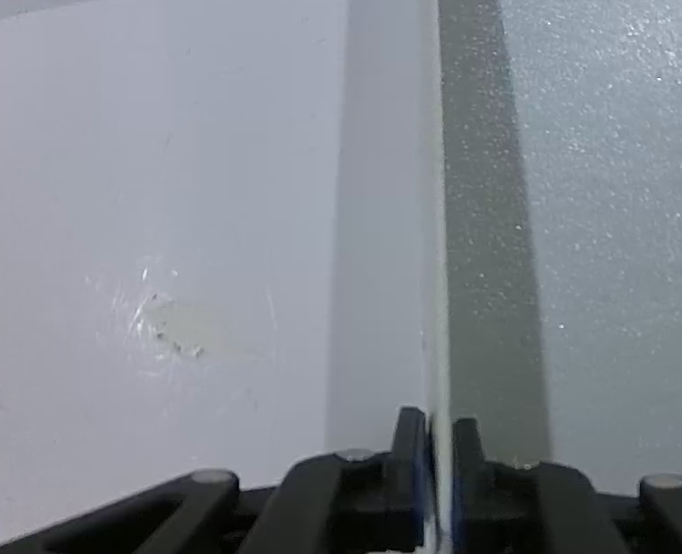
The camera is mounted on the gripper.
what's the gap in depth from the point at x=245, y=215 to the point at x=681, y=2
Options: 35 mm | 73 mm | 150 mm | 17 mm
35 mm

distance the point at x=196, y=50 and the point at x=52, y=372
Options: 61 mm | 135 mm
135 mm

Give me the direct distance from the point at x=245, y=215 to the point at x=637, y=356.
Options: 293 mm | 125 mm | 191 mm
125 mm

